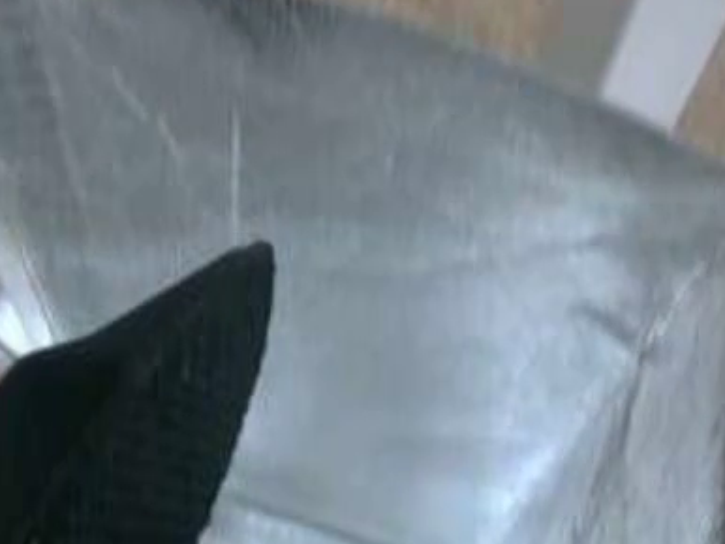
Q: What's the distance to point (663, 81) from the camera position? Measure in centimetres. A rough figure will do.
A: That's 21 cm.
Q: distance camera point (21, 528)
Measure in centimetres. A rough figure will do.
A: It's roughly 8 cm from the lens.
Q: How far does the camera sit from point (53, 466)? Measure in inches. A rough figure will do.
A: Roughly 3 in from the viewpoint.
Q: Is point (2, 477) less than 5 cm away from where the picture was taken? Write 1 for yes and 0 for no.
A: 0
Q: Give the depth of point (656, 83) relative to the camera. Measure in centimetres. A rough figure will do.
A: The camera is 21 cm from point (656, 83).
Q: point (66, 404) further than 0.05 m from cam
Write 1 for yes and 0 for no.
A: 1
